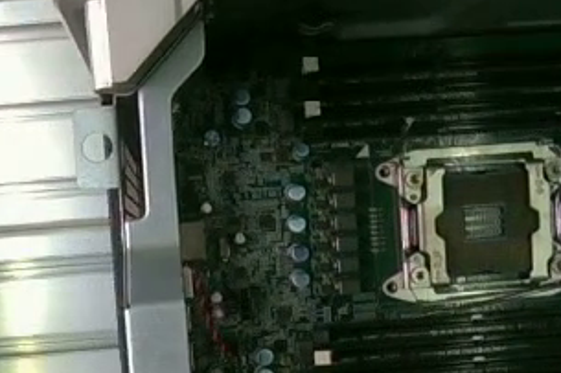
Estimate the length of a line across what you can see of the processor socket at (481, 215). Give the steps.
True span ≈ 7.4 cm
Edge pixels: (478, 145), (485, 297)
Span in pixels = √((485 − 478)² + (297 − 145)²) = 152 px
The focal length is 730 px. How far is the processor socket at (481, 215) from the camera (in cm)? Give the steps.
Distance from the camera = focal length × true span / span in pixels = 730 × 7.4 / 152 = 35.5 cm
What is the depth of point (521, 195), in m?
0.35
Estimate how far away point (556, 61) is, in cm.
34.7
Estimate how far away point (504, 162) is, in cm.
34.9
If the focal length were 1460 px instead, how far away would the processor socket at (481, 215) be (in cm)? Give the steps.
Distance from the camera = focal length × true span / span in pixels = 1460 × 7.4 / 152 = 71.1 cm
